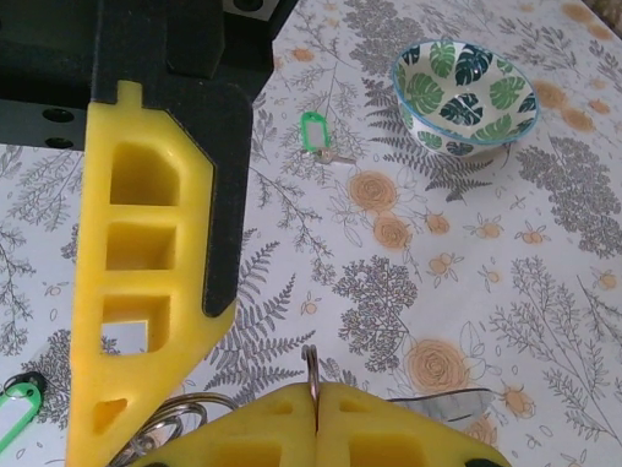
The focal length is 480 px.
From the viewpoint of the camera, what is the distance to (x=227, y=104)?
0.081 m

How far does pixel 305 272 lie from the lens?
34.0cm

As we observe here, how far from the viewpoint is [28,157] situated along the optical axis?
0.366 metres

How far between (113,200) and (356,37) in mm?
474

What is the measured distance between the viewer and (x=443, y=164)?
413 mm

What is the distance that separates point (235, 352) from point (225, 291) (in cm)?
23.3

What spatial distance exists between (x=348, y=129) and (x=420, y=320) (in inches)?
7.19

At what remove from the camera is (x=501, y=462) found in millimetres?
64

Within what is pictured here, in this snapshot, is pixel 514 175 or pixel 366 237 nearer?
pixel 366 237

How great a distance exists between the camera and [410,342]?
321 mm

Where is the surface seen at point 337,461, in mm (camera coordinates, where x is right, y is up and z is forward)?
(3, -30, 64)

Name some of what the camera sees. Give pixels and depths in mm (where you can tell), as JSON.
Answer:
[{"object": "patterned green-white bowl", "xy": [465, 97], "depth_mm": 438}, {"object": "keyring", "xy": [311, 364]}]

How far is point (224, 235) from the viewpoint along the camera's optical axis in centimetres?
8.2

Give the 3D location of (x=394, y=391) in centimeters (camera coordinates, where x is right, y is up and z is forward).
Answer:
(5.3, -9.9, 30.2)

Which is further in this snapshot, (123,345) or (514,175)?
(514,175)

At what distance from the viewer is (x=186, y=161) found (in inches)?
3.07

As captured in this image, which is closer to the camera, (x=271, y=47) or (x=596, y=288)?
(x=271, y=47)

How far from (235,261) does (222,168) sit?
1.6 cm
